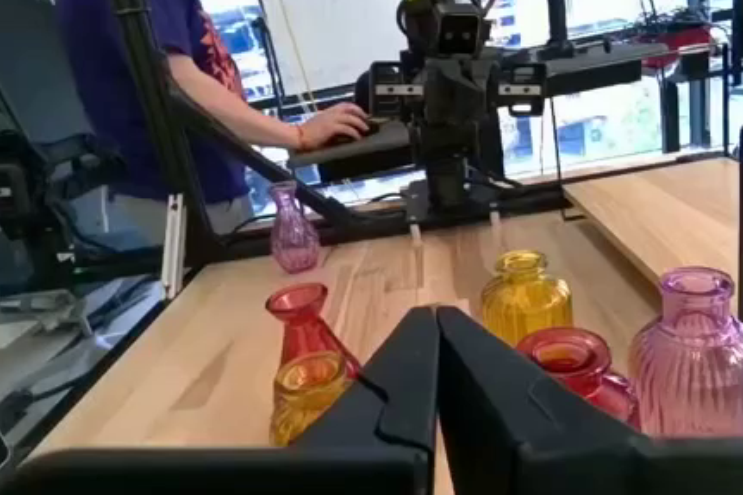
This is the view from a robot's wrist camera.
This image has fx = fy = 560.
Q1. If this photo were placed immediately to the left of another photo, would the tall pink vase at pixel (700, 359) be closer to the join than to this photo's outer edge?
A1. yes

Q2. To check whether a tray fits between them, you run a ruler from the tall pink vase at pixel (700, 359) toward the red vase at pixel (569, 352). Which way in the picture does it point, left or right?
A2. left

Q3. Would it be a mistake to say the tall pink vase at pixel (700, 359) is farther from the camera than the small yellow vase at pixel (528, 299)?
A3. yes

